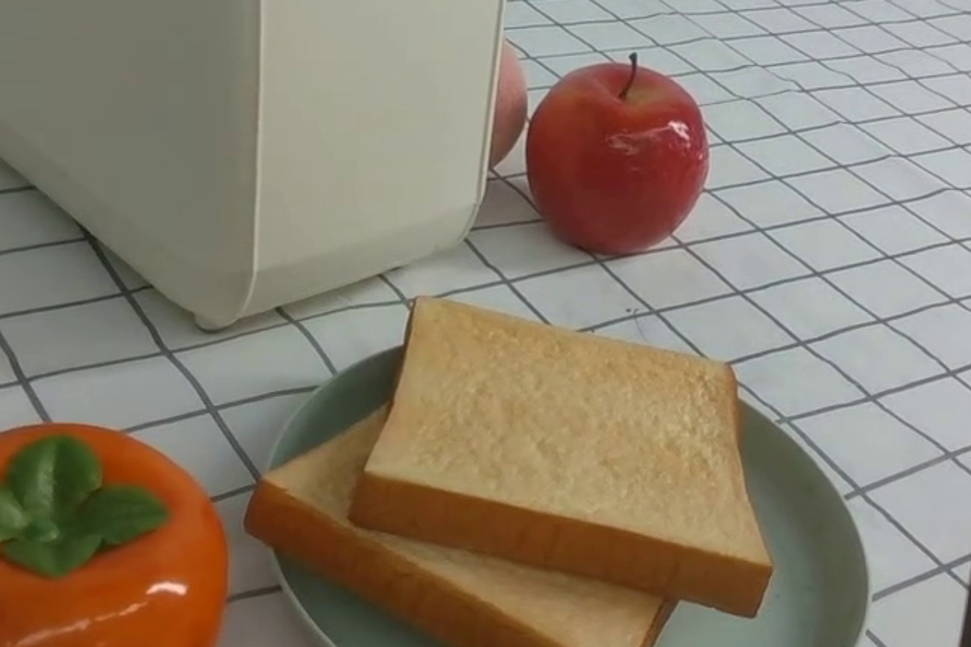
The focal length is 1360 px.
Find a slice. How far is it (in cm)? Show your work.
Pixel: (558, 454)
Edge pixels: (389, 408), (747, 492)
Span in the image = √((747 - 389)² + (492 - 408)²) = 368 px
Physical span ≈ 10.8 cm
Depth = focal length · physical span / span in the image = 1360 · 10.8 / 368 = 39.9 cm
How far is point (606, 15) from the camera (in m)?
0.857
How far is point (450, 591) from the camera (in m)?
0.362
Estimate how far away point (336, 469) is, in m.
0.391
